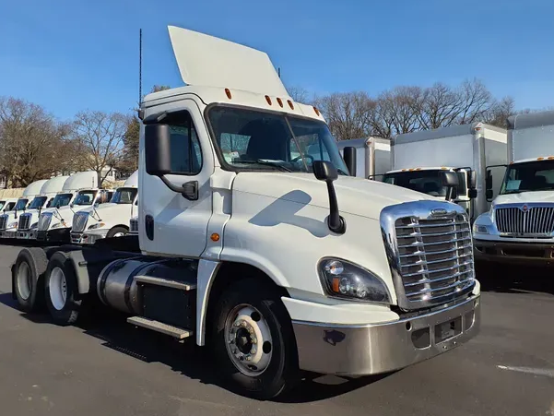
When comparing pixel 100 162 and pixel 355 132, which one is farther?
pixel 100 162

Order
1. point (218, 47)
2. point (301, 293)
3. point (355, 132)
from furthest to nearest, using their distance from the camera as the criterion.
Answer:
1. point (355, 132)
2. point (218, 47)
3. point (301, 293)

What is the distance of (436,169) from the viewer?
12.5 m

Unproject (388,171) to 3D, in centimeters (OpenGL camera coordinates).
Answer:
(308, 102, -1442)

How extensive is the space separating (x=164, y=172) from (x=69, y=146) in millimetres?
52802

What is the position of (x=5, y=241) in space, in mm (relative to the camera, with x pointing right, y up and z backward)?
(-13199, -1609, -25268)

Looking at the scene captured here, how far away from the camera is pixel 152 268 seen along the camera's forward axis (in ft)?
17.4

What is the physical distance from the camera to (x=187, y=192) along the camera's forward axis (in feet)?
15.6

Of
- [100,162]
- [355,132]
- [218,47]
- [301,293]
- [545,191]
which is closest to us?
[301,293]

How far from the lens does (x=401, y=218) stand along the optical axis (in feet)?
12.7

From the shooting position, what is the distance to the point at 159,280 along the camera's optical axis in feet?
16.3

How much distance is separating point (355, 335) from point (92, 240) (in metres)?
5.34

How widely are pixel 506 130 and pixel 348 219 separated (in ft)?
31.6

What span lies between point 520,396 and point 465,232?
4.66 ft

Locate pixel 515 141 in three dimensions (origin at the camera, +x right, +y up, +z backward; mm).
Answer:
(5133, 1428, -11250)

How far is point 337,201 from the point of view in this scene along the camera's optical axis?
4.04 metres

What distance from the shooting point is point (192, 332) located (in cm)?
462

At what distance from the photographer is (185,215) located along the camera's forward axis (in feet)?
16.0

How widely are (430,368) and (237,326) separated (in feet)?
6.58

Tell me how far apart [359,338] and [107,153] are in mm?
56649

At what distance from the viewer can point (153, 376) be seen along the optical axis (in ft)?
16.0

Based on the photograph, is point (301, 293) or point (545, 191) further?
point (545, 191)
